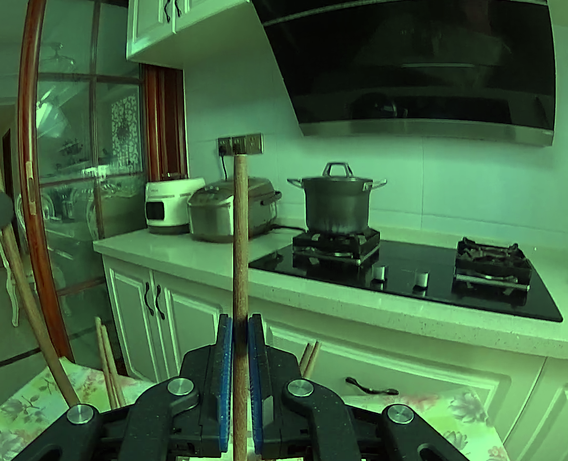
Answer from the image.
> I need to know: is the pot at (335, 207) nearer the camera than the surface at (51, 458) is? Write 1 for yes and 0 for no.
0
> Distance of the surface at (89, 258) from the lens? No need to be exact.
The camera is 1332 millimeters from the surface at (89, 258).
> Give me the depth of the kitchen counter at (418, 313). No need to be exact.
Approximately 556 millimeters.
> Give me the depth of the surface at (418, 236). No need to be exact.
Roughly 1073 millimeters from the viewpoint.
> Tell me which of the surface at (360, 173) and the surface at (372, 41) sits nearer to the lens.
Pretty sure it's the surface at (372, 41).
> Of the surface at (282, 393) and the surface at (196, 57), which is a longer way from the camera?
The surface at (196, 57).
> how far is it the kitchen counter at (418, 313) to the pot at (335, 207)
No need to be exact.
392 millimeters or so.
